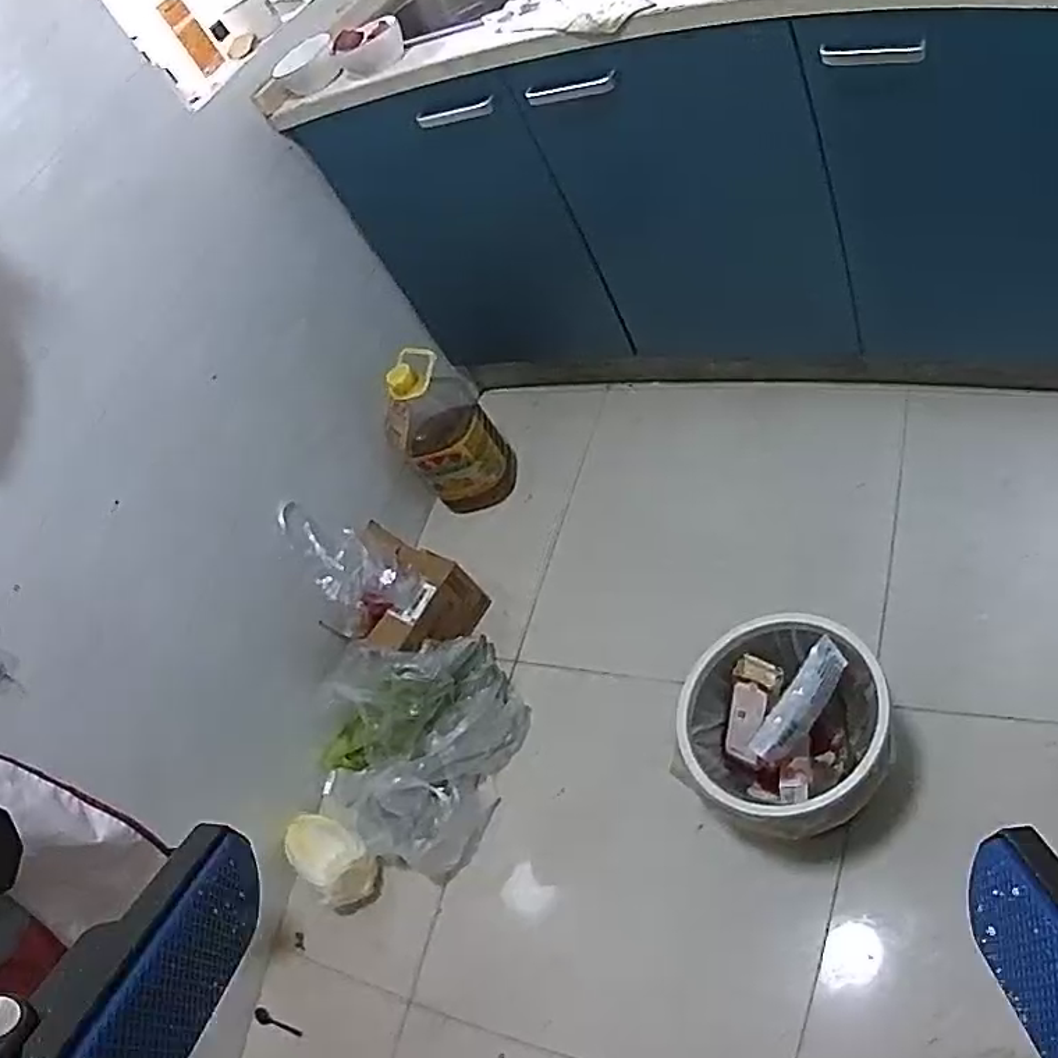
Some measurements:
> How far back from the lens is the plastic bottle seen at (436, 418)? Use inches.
57.3
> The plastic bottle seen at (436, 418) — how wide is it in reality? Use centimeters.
15.4
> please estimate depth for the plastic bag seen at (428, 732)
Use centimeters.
128.2
